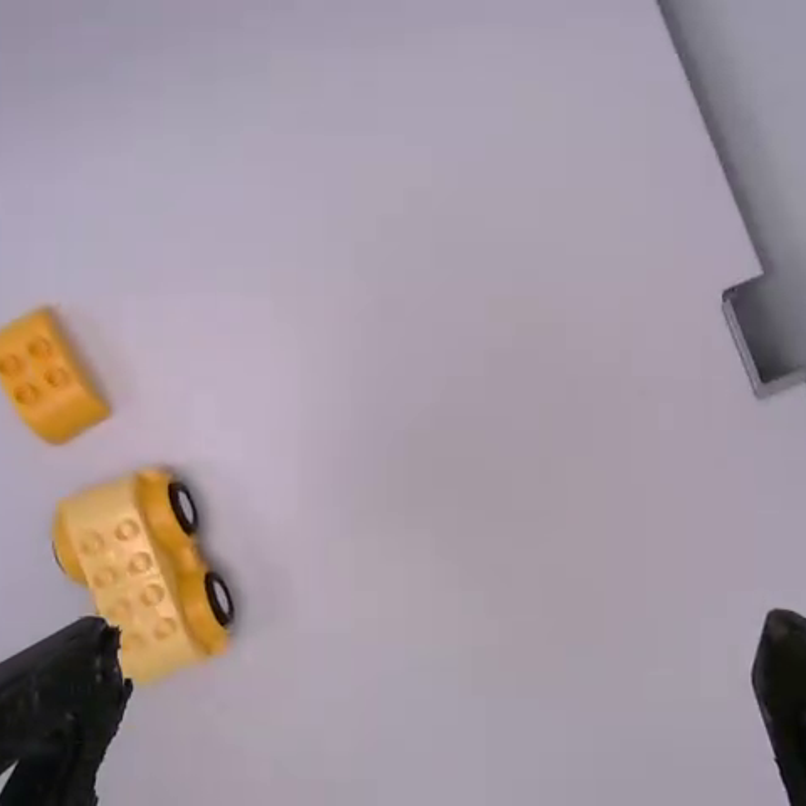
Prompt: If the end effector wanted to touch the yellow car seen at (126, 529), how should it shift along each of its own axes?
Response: 138mm left, 102mm down, 168mm forward

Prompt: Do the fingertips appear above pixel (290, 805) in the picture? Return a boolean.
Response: true

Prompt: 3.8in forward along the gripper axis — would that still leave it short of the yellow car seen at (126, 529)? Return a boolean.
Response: true

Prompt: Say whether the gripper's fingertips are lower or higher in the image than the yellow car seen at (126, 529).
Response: lower

